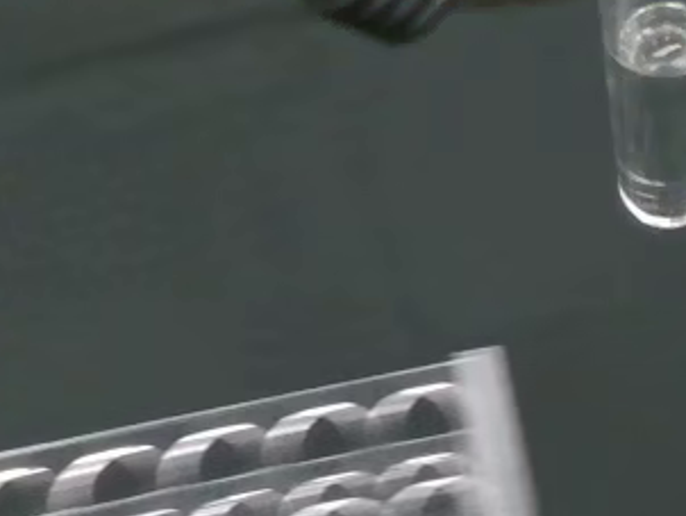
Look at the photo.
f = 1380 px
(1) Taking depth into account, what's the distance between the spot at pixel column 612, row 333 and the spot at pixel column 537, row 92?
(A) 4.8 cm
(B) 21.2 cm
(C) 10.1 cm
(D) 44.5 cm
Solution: (C) 10.1 cm
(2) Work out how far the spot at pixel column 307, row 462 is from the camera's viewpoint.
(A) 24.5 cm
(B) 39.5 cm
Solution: (B) 39.5 cm
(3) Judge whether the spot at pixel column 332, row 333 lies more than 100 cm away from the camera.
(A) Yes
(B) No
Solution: (B) No
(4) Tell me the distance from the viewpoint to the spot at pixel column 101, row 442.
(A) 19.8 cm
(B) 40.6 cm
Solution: (B) 40.6 cm
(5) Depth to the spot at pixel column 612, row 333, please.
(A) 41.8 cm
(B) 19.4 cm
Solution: (A) 41.8 cm
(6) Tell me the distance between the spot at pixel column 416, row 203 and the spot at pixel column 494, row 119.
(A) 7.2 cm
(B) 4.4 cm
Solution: (B) 4.4 cm
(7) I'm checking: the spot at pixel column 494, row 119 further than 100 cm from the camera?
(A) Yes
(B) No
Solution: (B) No
